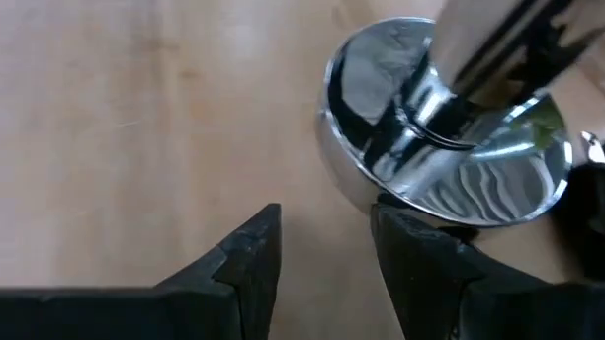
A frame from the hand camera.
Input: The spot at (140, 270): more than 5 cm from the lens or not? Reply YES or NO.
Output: YES
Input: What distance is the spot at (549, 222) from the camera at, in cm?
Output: The depth is 12 cm.
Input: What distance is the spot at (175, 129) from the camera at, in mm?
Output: 113 mm, roughly.
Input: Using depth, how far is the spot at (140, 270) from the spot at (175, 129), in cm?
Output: I get 5 cm.
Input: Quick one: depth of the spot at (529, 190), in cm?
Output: About 10 cm from the camera.
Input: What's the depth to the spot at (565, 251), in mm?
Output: 117 mm or so.
